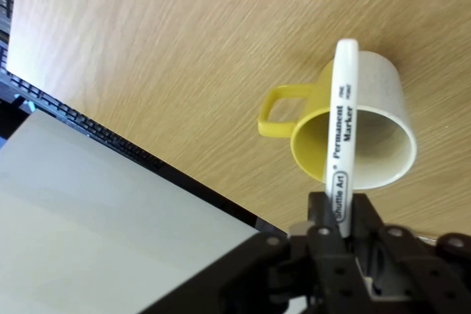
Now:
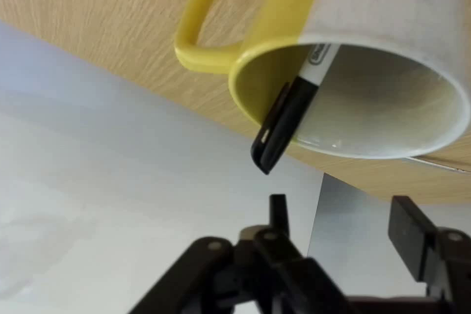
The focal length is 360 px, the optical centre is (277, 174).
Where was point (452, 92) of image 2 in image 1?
[404, 140]
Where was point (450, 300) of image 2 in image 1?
on the gripper
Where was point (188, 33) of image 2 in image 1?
[264, 115]
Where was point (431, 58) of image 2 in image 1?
[390, 116]
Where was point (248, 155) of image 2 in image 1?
hidden
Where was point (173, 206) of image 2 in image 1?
hidden
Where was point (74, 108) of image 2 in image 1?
[117, 200]
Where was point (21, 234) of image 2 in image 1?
[55, 307]
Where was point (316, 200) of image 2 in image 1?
hidden
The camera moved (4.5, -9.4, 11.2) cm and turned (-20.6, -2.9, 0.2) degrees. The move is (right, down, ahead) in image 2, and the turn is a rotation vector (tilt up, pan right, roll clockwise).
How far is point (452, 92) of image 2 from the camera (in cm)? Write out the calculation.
Match in image 1: (404, 140)
Lens distortion: small
Corrected for the turn = (404, 140) rotated by (20.6, 2.9, -0.2) degrees = (440, -4)
Disparity in y = -4 - 92 = -96 px
Pixels from centre = -4 - 174 = -178 px
Depth = (focal length * move down - pixels from centre * move ahead) / disparity = (360 * (-9.4) - (-178) * 11.2) / (-96) = (-3384 - (-1993.6)) / (-96) = -1390.4 / (-96) = 14.5 cm
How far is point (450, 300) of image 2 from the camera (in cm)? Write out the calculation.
Match in image 1: it moves with the camera, so can't triangulate
Estimated depth ≈ 8.9 cm
